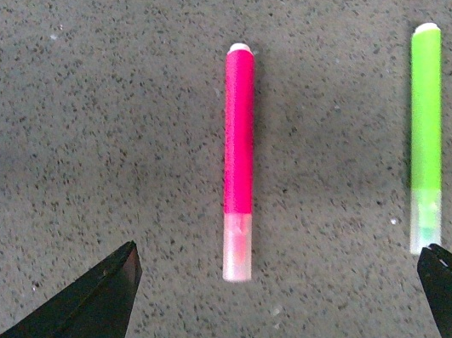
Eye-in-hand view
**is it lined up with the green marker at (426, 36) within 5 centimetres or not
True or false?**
False

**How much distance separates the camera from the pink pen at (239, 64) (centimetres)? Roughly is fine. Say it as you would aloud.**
Eighteen centimetres

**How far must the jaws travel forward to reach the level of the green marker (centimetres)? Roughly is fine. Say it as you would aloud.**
Twelve centimetres

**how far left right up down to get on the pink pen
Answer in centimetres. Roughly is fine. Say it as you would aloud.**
One centimetre left, then three centimetres up

